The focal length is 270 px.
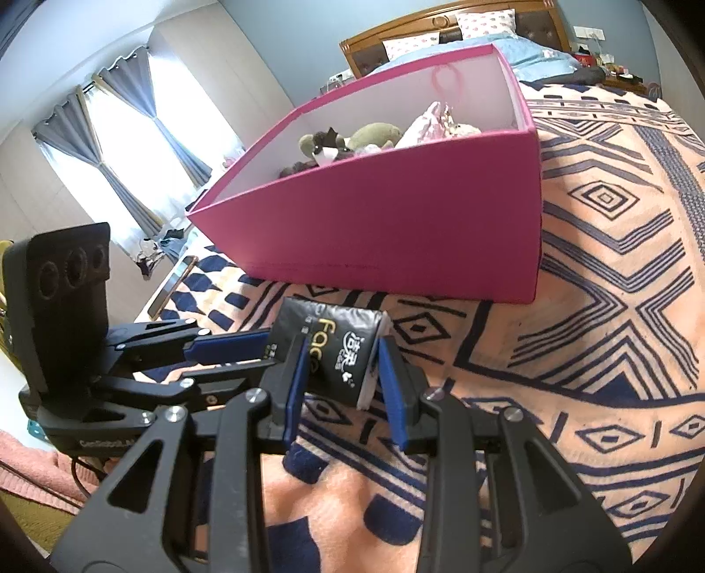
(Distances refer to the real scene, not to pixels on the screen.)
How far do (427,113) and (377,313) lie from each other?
0.749 feet

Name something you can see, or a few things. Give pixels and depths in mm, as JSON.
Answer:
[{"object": "pack", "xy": [339, 348], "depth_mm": 125}]

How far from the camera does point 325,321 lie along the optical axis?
13.6cm

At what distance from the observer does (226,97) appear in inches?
79.77

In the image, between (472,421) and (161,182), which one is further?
(161,182)

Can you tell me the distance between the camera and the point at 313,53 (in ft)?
6.308

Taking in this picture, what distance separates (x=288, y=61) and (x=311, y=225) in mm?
2951

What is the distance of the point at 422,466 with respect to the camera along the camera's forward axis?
10.8cm

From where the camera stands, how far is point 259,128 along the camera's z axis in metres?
2.368

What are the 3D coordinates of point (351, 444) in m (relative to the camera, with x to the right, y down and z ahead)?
(0.006, 0.098, 0.136)

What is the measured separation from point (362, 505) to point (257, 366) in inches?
3.81

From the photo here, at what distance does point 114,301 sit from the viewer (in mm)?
1583

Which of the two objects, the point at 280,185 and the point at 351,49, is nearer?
the point at 280,185

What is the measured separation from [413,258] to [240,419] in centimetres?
11.8

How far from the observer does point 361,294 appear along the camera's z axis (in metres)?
0.207

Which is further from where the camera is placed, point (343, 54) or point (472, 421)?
point (343, 54)

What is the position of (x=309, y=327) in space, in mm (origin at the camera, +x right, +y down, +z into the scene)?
(-17, 27, 139)

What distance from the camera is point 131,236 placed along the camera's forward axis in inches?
74.05
